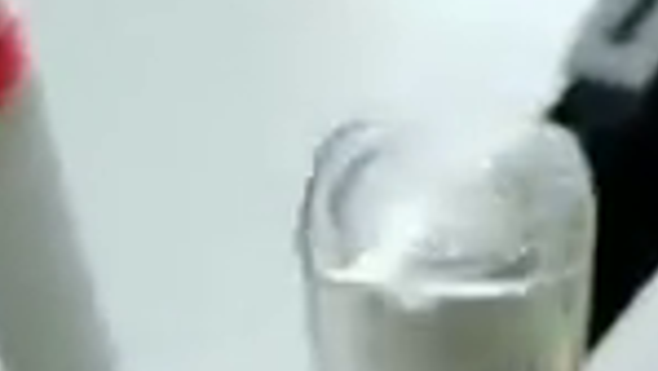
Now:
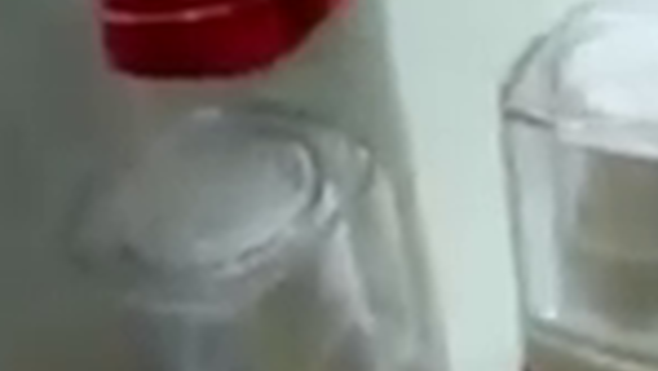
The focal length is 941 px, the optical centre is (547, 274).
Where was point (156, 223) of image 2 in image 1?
out of view
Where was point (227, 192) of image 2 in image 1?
out of view
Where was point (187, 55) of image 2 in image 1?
out of view
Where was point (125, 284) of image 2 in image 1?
out of view
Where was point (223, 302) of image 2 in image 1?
out of view
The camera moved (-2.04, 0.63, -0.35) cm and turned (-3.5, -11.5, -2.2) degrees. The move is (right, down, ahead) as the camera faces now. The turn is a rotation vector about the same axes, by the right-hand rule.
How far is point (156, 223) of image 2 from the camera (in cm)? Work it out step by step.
Same point in image 1: out of view, so can't triangulate
Depth by eye ≈ 8.5 cm
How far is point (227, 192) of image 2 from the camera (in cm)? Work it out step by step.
Same point in image 1: out of view, so can't triangulate
Depth by eye ≈ 8.6 cm
